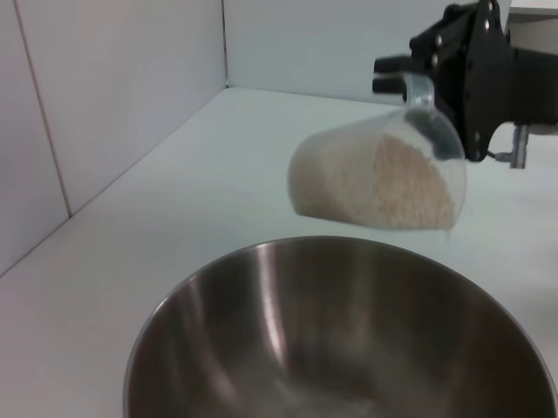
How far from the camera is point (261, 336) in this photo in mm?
376

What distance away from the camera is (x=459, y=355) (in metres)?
0.34

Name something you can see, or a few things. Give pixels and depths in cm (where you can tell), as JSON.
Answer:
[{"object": "tilted cup", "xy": [349, 178]}, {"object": "bowl", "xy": [349, 331], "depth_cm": 38.5}]

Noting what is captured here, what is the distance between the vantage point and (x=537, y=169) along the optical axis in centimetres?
62.8

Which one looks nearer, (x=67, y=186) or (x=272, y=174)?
(x=67, y=186)

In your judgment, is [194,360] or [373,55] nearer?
[194,360]

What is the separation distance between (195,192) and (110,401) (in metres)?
0.27

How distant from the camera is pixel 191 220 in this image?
546 millimetres

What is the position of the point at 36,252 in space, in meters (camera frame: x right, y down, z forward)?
(-0.222, 0.039, 0.503)

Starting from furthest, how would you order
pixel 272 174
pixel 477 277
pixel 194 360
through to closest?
1. pixel 272 174
2. pixel 477 277
3. pixel 194 360

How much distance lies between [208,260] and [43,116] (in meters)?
0.20

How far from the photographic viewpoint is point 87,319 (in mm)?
433

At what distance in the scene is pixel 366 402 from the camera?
0.36 metres

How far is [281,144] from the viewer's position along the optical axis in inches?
27.21

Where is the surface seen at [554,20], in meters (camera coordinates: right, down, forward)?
(0.773, -0.525, 1.469)

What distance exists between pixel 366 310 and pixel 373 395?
0.188 ft

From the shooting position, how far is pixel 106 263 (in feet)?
1.61

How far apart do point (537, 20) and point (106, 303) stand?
4.872 ft
